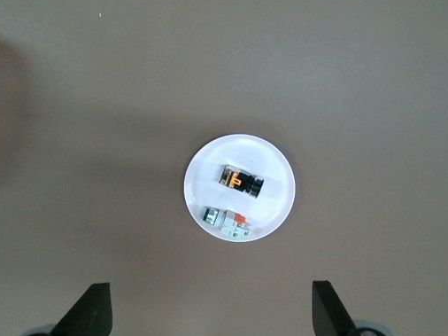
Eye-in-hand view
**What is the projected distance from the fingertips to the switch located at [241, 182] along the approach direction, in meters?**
That'd be 0.389 m.

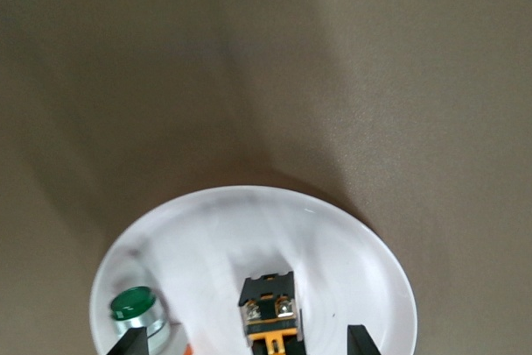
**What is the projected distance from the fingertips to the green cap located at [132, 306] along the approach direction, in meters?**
That'd be 0.020 m.

